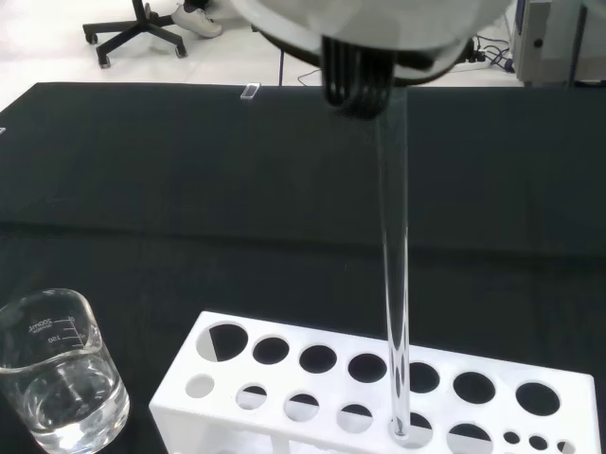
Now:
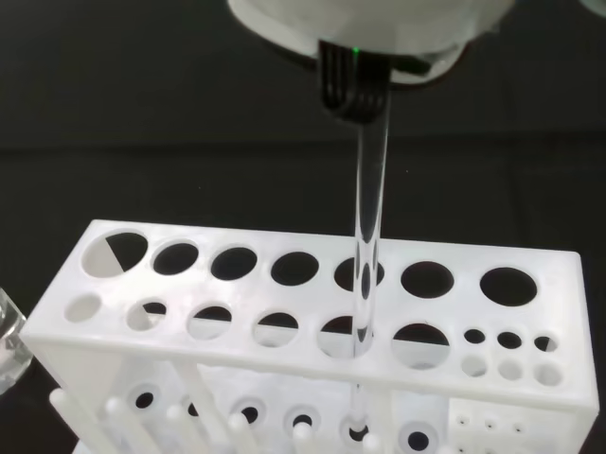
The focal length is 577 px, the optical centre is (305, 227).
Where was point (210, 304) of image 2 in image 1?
[301, 391]
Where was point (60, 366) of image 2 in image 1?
[172, 431]
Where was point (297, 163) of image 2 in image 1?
[349, 262]
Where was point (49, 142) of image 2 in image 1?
[133, 224]
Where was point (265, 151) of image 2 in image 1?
[321, 249]
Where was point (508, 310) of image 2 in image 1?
[538, 419]
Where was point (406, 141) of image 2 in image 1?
[443, 251]
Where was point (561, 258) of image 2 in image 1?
[578, 379]
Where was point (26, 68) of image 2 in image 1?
[109, 154]
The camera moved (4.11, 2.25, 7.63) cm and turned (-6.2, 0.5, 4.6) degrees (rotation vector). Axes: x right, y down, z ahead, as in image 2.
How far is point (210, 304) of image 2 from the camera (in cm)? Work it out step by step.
Same point in image 1: (301, 391)
Lens distortion: small
With the camera's turn undone = (301, 391) rotated by (6.2, -0.5, -4.6) degrees = (307, 325)
Disparity in x = 307 − 210 = 97 px
Pixels from centre = 307 − 305 = 2 px
Depth = (focal length × move right − pixels from centre × move ahead) ÷ disparity = (577 × 4.11 − 2 × 7.63) ÷ 97 = (2371.47 − 15.26) ÷ 97 = 2356.21 ÷ 97 = 24.3 cm
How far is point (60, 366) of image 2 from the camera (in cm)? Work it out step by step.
Same point in image 1: (172, 431)
Lens distortion: small
With the camera's turn undone = (172, 431) rotated by (6.2, -0.5, -4.6) degrees = (185, 373)
Disparity in x = 185 − 60 = 125 px
Pixels from centre = 185 − 305 = -120 px
Depth = (focal length × move right − pixels from centre × move ahead) ÷ disparity = (577 × 4.11 − (-120) × 7.63) ÷ 125 = (2371.47 − (-915.6)) ÷ 125 = 3287.07 ÷ 125 = 26.3 cm
